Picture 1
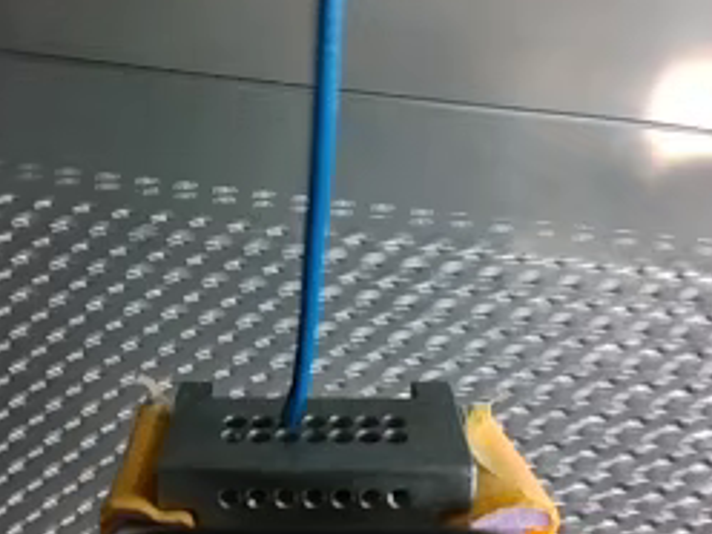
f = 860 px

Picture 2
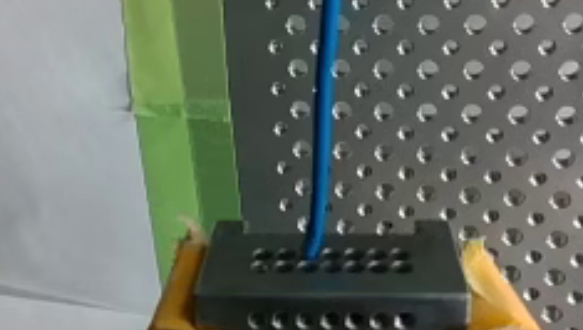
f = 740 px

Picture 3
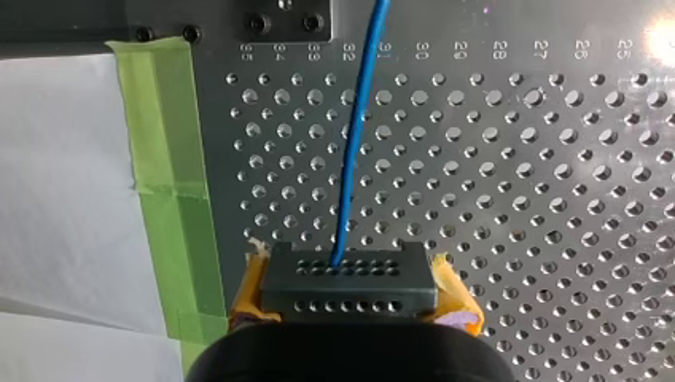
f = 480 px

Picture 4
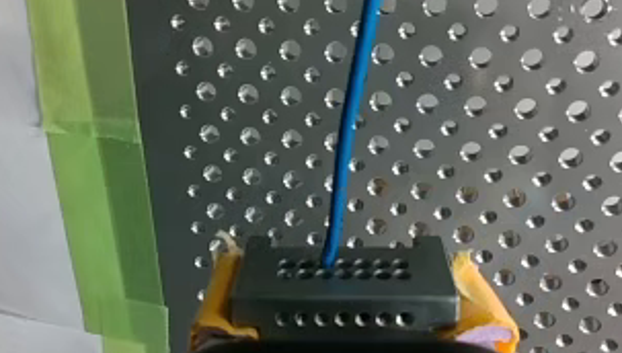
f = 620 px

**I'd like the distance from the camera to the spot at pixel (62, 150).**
Roughly 31.4 centimetres from the viewpoint.

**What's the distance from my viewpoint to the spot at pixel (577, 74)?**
Around 24.2 centimetres.

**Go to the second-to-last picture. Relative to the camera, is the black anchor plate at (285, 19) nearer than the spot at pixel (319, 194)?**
Yes

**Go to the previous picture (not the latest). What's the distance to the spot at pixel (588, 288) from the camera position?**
29.0 centimetres, roughly.

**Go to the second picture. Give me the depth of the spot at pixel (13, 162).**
It's about 40.7 centimetres away.

